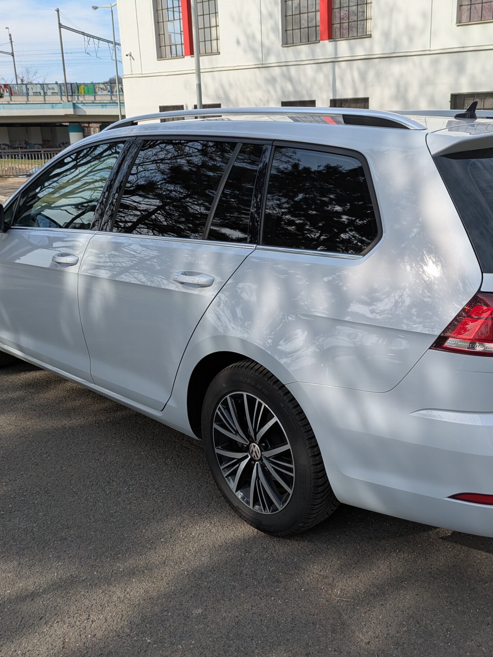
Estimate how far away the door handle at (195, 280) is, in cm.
218.9
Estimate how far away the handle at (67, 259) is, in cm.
282.8
